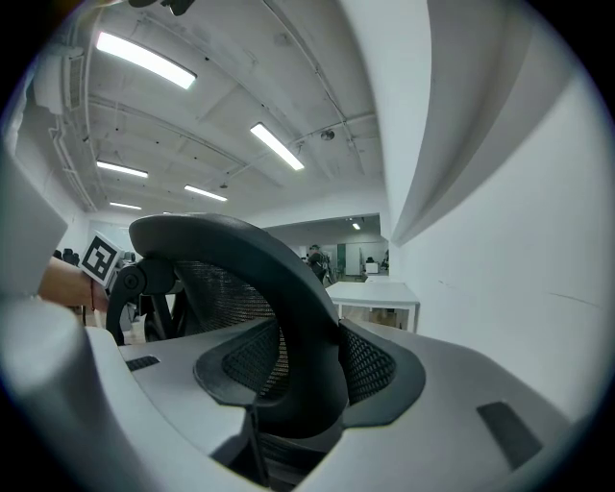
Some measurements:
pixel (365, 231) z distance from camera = 5.98 meters
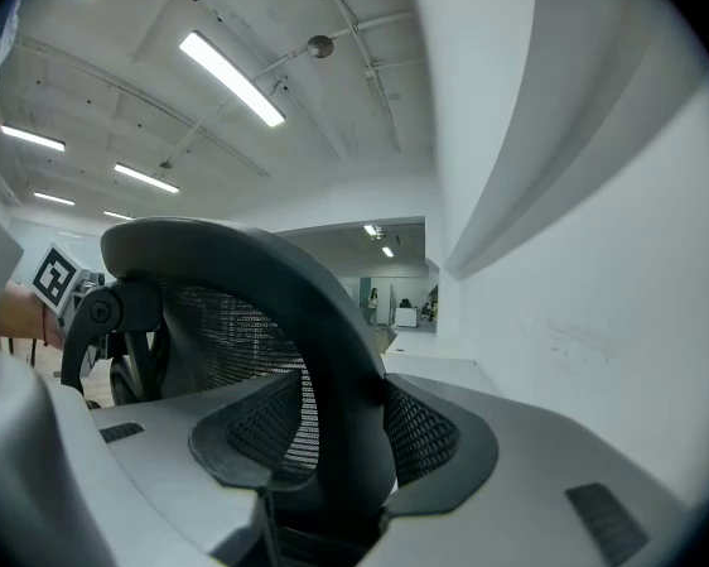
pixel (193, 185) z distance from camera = 3.25 meters
